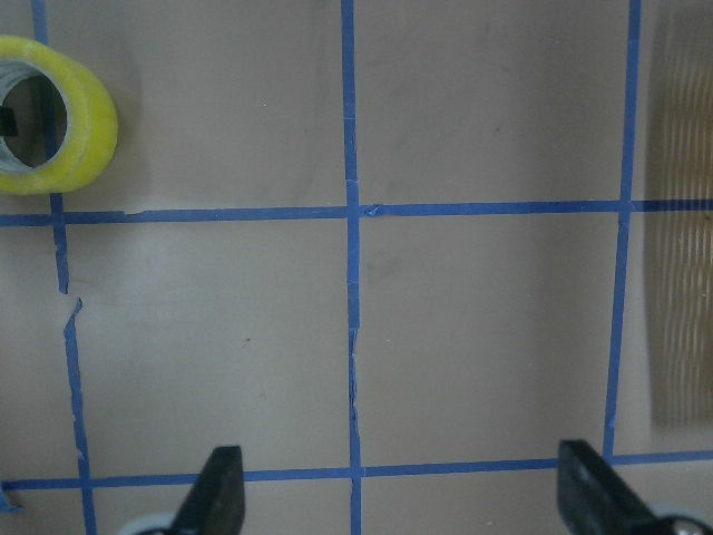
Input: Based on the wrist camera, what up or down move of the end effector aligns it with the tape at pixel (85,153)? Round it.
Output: About 5 in up.
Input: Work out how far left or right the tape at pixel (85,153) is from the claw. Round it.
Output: Estimate: 8 in left.
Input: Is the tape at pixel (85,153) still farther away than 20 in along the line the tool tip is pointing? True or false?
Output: false
